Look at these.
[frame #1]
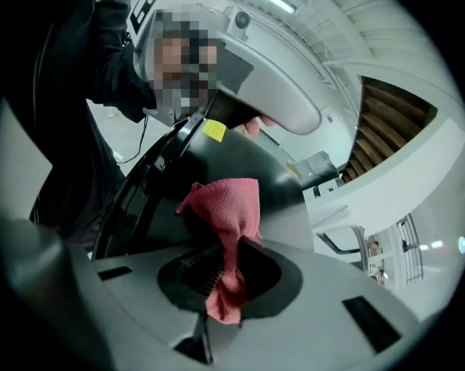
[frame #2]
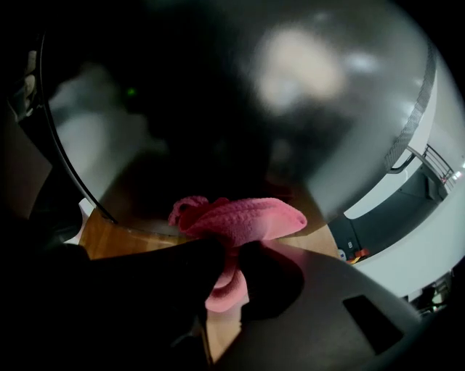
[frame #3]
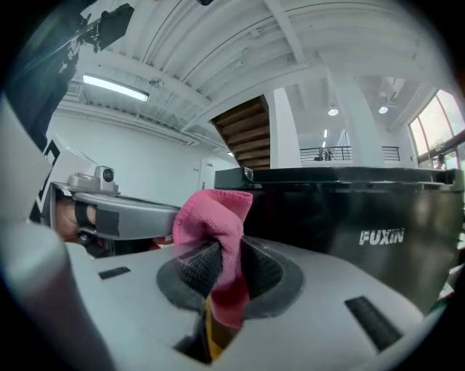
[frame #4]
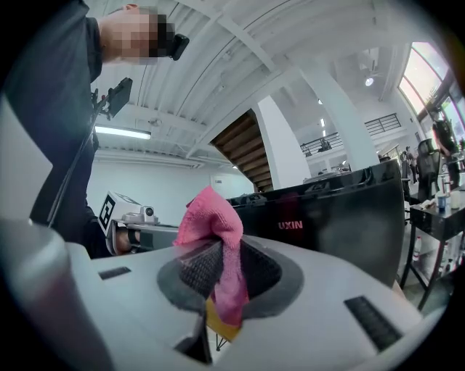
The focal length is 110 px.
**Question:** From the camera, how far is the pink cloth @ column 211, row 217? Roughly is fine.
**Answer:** 8 centimetres

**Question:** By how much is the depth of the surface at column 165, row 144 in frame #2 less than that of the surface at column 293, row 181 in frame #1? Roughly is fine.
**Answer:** 24 centimetres

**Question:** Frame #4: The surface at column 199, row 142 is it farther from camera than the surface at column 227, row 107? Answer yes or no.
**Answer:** yes

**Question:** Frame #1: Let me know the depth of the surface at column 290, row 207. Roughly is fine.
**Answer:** 24 centimetres

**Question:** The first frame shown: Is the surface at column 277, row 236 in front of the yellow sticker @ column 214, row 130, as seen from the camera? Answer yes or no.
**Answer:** yes

